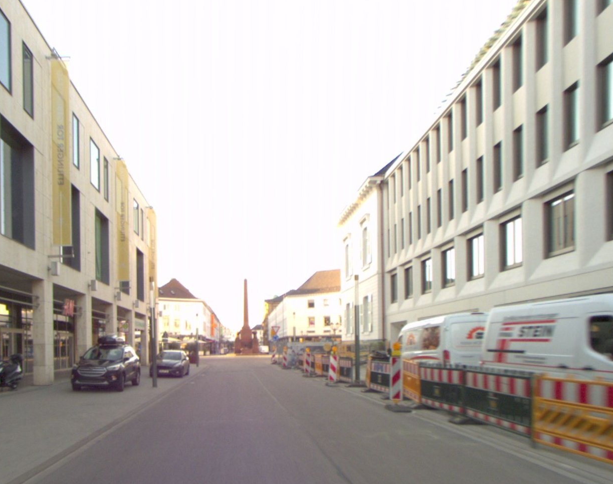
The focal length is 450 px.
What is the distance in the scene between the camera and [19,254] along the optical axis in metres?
14.8

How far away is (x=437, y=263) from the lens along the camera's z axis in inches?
1003

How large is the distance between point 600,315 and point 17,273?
16.0 metres

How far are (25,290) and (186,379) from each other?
29.3ft

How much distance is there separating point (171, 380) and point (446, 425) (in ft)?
52.4

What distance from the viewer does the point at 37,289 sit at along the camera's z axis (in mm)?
16355

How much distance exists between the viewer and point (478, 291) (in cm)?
2107

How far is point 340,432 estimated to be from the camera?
27.2ft

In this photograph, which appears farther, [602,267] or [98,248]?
[98,248]

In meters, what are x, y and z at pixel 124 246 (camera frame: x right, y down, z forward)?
(-11.33, 0.13, 27.29)

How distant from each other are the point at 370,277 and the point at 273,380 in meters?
15.9

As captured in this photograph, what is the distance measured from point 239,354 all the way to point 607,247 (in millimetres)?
54722

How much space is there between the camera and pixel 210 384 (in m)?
19.1

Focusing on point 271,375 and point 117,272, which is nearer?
point 271,375

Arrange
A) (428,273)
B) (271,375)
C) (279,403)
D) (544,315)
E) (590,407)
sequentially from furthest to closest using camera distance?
(428,273)
(271,375)
(279,403)
(544,315)
(590,407)

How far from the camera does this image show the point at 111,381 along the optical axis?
1402 cm

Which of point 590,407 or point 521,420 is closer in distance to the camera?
point 590,407

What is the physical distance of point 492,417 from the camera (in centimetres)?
778

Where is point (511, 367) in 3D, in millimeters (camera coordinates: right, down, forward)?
(4301, 2765, 10427)

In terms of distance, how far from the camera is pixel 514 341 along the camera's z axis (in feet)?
34.4

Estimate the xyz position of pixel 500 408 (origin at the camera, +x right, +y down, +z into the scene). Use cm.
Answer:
(305, 270, 758)

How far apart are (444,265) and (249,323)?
150 ft

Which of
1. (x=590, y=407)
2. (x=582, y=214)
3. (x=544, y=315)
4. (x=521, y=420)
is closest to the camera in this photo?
(x=590, y=407)
